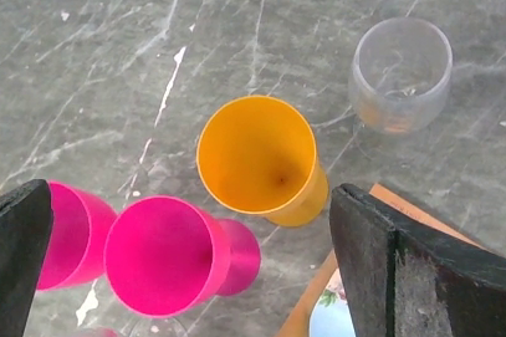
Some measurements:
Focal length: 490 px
Using the usual image convention with the origin at the top-left corner, which has a greater row index: the orange cup at x=259, y=168 or the pink cup at x=173, y=255?
Answer:
the pink cup
In a copy of this image mirrored top-to-bottom, is the orange cup at x=259, y=168 to the right or left of the pink cup at x=173, y=255?
Answer:
right
With pixel x growing to the right, is the x of the orange cup at x=259, y=168 minus the x of the pink cup at x=173, y=255 positive or negative?
Answer:
positive
